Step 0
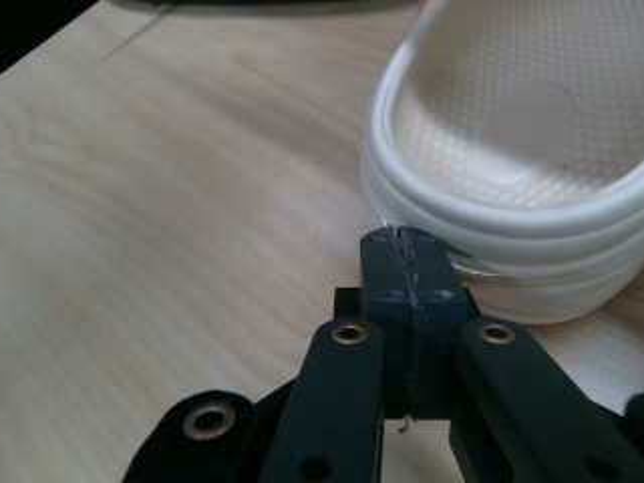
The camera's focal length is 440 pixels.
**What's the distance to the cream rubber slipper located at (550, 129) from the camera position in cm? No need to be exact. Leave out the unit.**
11

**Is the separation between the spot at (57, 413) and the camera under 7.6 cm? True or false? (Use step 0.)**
False.

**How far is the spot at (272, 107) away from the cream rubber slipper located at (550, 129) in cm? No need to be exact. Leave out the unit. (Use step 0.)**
15

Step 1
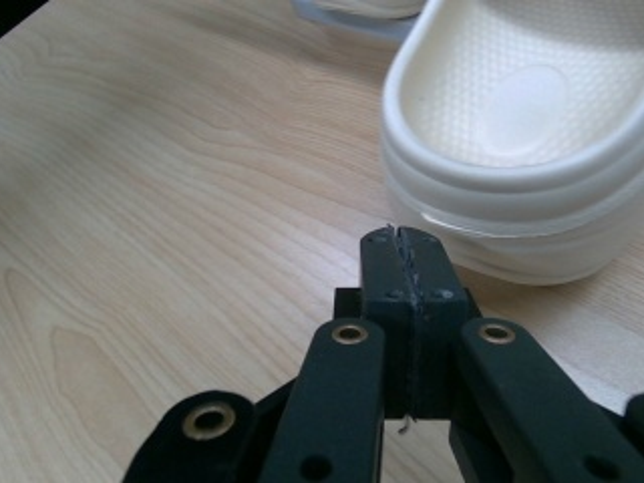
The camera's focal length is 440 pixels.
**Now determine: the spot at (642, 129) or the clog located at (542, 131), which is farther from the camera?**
clog located at (542, 131)

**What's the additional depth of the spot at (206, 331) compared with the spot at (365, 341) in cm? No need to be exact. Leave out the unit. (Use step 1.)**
11

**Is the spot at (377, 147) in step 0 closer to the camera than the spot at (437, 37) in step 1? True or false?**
True.

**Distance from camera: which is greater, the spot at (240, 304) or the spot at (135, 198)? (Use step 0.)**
spot at (135, 198)

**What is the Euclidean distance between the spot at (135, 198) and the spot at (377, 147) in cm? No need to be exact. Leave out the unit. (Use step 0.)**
15

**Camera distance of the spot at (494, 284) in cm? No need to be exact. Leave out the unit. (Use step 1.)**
15

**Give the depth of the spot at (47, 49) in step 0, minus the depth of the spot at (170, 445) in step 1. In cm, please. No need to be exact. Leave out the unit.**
27

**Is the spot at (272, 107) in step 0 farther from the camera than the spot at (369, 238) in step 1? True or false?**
True.

